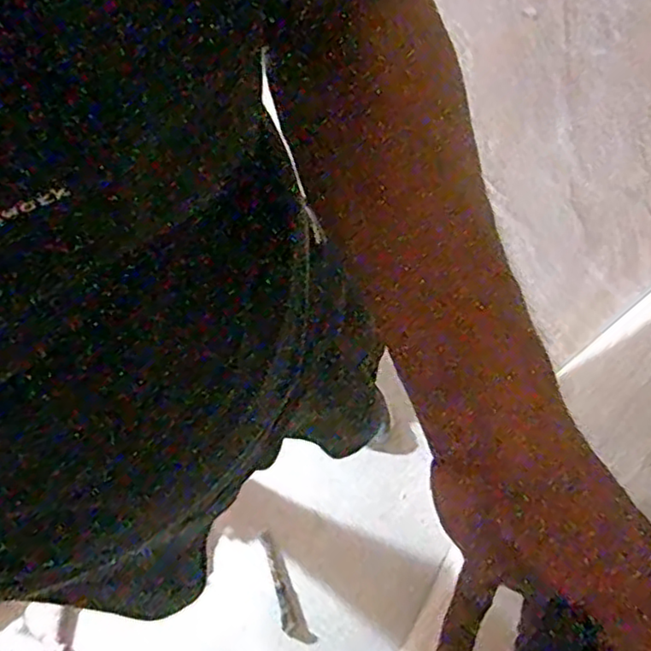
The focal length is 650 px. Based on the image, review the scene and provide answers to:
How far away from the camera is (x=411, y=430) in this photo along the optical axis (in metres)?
1.296

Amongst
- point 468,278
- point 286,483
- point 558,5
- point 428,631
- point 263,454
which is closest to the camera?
point 468,278

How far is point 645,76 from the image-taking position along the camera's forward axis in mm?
487

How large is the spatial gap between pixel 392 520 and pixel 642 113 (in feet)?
3.135

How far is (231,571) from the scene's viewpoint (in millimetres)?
1285

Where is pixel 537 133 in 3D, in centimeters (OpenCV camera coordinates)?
(21.3, -19.2, 61.6)

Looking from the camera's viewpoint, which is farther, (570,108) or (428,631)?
(428,631)

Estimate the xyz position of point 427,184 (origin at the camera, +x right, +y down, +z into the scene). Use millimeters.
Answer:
(51, -70, 311)

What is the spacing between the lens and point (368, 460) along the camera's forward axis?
133.7cm

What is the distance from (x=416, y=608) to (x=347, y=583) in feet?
0.444

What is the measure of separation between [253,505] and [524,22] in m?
1.050

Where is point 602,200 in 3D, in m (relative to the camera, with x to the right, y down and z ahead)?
(0.287, -0.129, 0.637)

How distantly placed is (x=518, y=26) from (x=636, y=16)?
10.6cm

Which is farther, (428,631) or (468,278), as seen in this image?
(428,631)

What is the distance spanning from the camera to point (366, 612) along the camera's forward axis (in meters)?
1.236

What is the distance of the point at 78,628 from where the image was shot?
126.1 cm

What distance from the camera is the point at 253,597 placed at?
1266 mm

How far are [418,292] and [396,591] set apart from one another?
1044 millimetres

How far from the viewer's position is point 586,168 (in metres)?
0.618

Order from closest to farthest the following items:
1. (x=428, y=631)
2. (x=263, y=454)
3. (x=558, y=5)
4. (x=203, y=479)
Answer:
(x=558, y=5) → (x=203, y=479) → (x=263, y=454) → (x=428, y=631)

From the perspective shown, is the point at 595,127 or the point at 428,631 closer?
the point at 595,127

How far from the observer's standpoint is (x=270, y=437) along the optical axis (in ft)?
2.034

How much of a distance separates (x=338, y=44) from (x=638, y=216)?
0.448m
